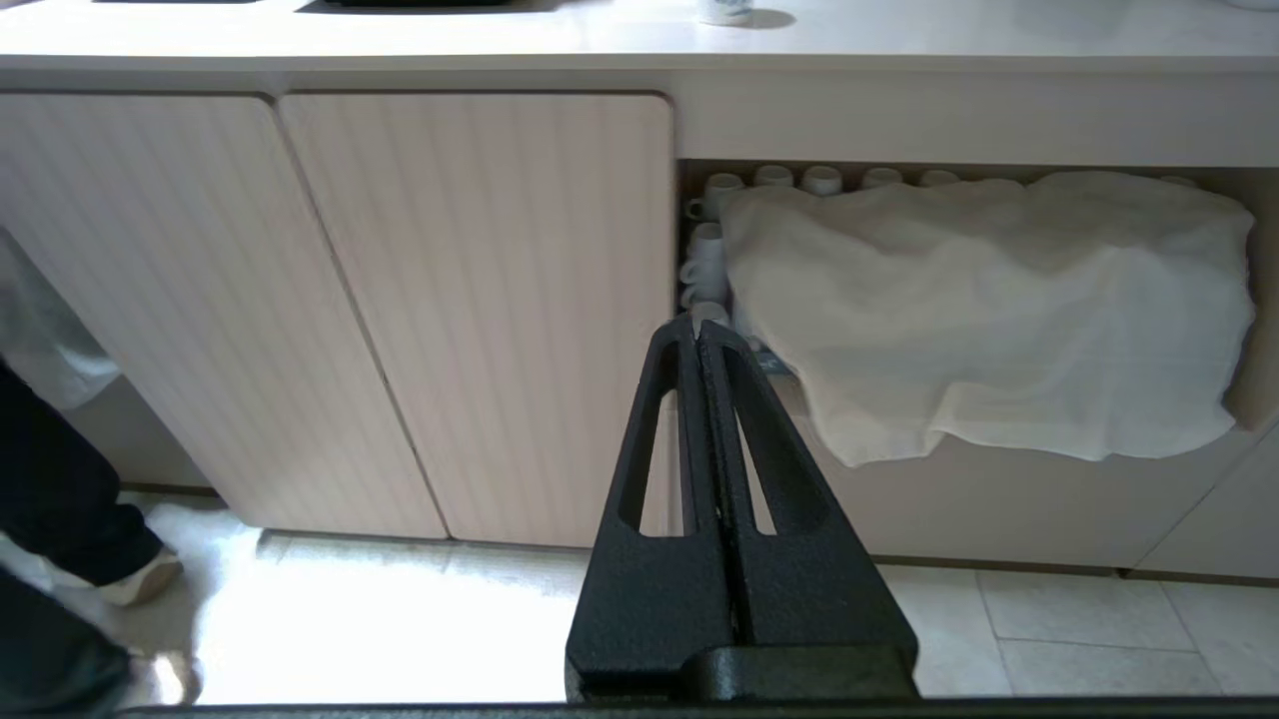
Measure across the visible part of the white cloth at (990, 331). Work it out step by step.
Physical span ≈ 38.3 cm
Opposite edges: (987, 181), (993, 445)
Span in the image = √((993 - 987)² + (445 - 181)²) = 264 px
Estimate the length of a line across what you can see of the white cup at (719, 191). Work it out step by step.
Physical span ≈ 9.1 cm
Opposite edges: (695, 219), (736, 174)
Span in the image = √((736 - 695)² + (219 - 174)²) = 61 px
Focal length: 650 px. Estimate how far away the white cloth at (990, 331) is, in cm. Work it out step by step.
Depth = focal length × physical span / span in the image = 650 × 38.3 / 264 = 94.3 cm
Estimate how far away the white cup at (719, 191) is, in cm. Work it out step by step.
Depth = focal length × physical span / span in the image = 650 × 9.1 / 61 = 97.0 cm
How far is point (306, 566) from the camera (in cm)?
120.8
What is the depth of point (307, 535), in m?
1.248
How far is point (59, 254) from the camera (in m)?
0.820
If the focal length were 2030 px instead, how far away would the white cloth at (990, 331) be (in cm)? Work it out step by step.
Depth = focal length × physical span / span in the image = 2030 × 38.3 / 264 = 294.5 cm
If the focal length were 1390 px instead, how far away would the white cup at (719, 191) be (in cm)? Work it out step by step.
Depth = focal length × physical span / span in the image = 1390 × 9.1 / 61 = 207.4 cm
